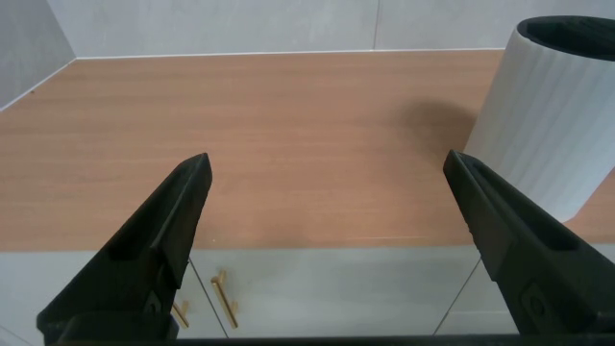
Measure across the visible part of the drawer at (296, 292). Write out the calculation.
Physical span ≈ 40.1 cm
Edges: (207, 294), (458, 290)
Span in the image = √((458 − 207)² + (294 − 290)²) = 251 px
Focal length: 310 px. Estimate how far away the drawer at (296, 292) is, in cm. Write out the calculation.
Depth = focal length × physical span ÷ span in the image = 310 × 40.1 ÷ 251 = 49.5 cm
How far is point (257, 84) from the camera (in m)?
0.680
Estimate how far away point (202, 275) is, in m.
0.426
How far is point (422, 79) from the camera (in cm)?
69.9
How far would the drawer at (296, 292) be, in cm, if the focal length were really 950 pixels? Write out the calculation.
Depth = focal length × physical span ÷ span in the image = 950 × 40.1 ÷ 251 = 151.8 cm
